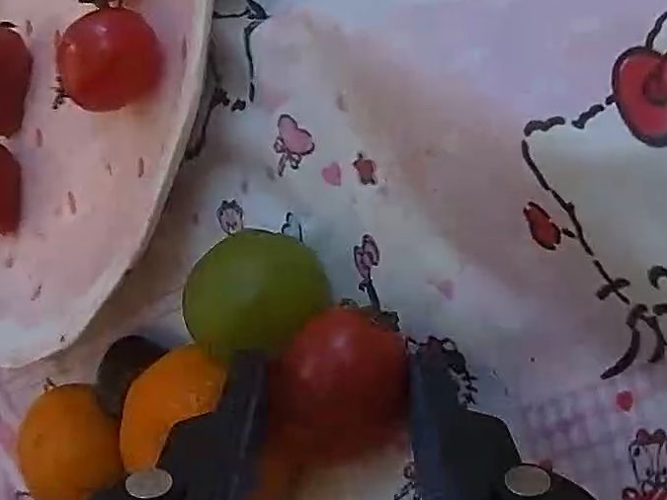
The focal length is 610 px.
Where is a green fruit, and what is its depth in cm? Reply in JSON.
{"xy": [255, 287], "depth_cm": 12.8}
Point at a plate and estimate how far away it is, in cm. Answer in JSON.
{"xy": [14, 299], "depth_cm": 20.2}
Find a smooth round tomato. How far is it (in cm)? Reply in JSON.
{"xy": [338, 388], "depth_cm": 10.9}
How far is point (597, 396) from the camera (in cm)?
9.9
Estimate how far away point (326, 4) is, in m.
0.141
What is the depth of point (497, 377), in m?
0.112
